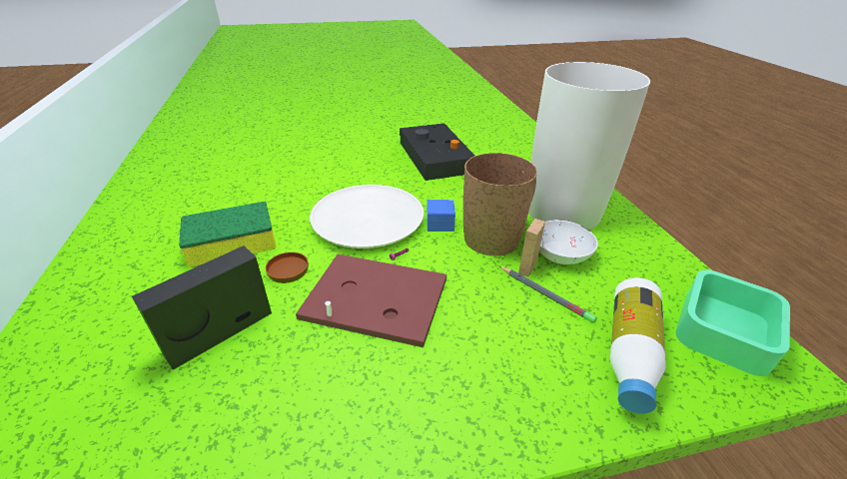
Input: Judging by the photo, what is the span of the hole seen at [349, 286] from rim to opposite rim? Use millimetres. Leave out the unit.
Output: 18
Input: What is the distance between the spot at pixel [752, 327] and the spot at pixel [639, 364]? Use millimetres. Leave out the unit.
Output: 190
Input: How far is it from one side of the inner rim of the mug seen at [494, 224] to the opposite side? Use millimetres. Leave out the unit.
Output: 87
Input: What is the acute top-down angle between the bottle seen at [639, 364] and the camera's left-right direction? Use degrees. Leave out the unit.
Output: 68
